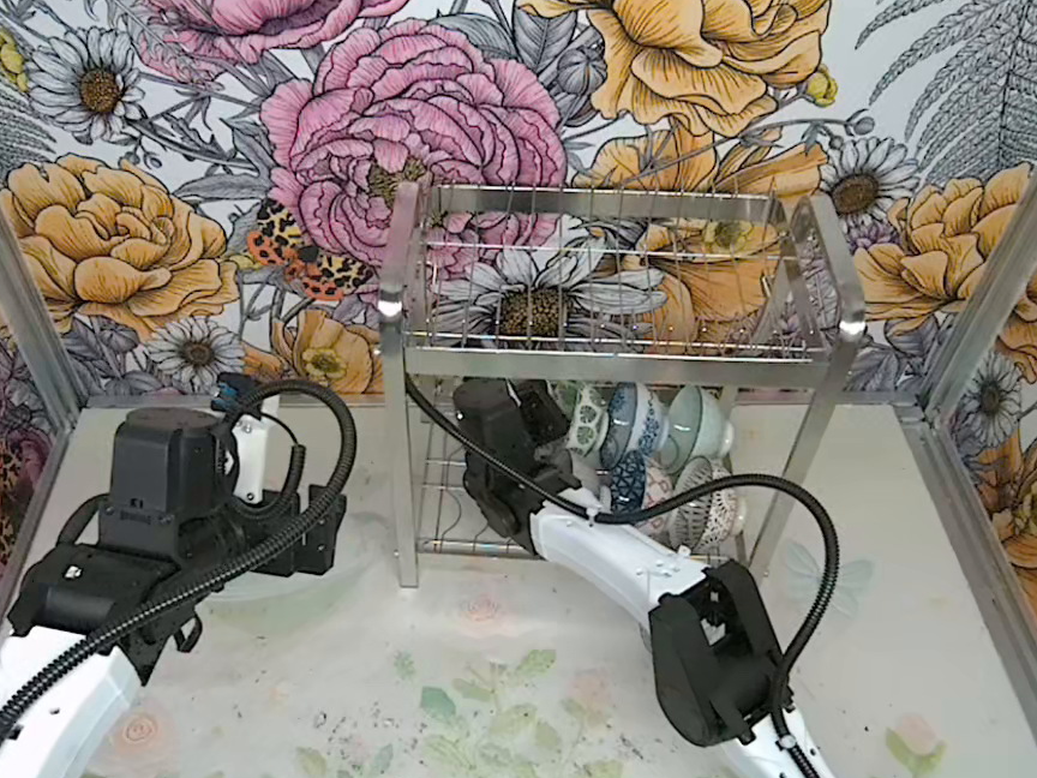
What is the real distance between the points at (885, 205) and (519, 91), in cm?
45.0
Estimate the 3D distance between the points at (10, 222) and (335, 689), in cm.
64.7
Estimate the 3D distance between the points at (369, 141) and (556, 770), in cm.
68.7
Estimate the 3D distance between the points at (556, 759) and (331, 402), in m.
0.491
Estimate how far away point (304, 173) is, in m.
1.008
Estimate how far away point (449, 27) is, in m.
0.897
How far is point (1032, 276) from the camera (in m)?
1.080
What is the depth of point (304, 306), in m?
1.146
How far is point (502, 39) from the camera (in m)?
0.907
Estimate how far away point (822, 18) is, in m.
0.900
